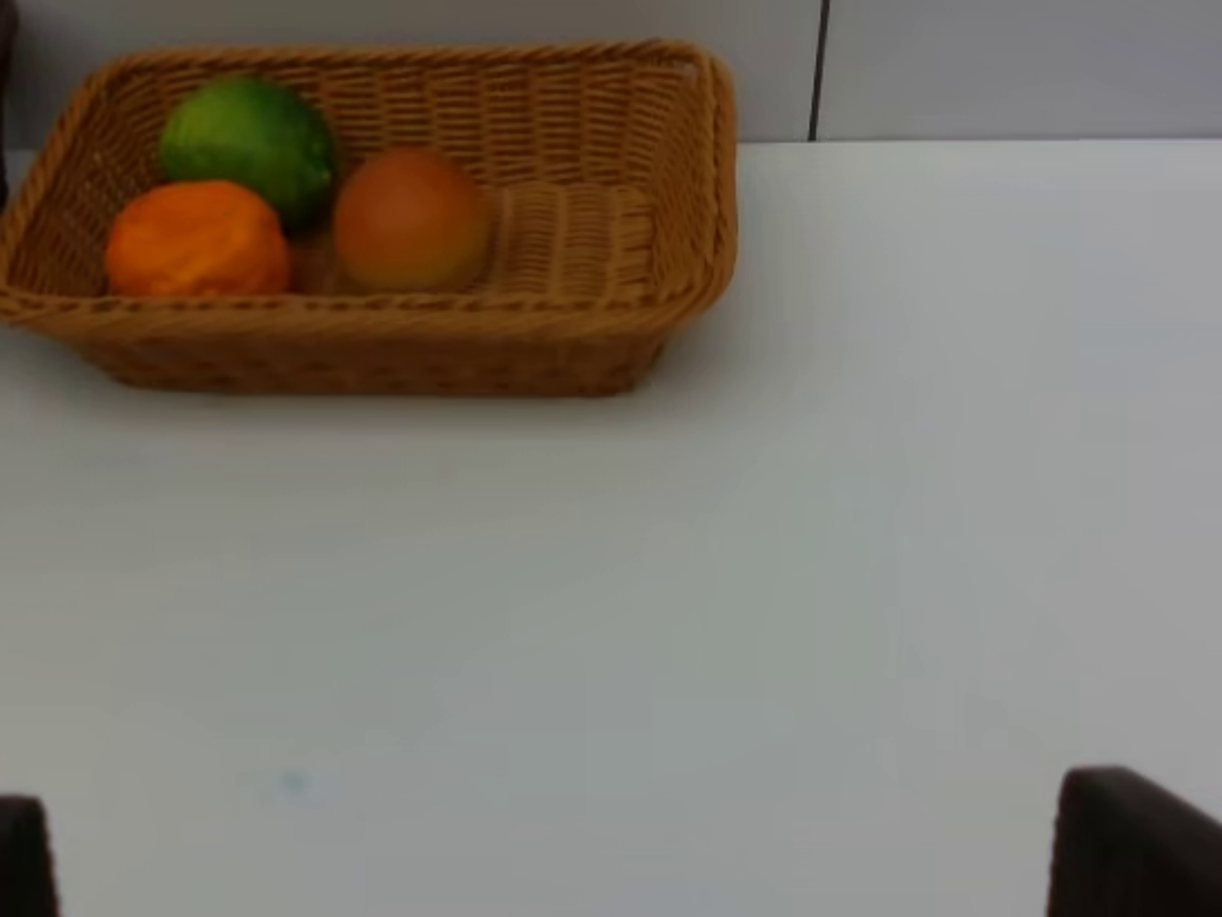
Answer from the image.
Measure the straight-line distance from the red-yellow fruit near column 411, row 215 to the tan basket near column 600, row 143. Approx. 122 millimetres.
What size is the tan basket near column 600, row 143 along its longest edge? Approx. 291 millimetres.
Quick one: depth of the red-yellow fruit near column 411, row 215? Approx. 554 millimetres.
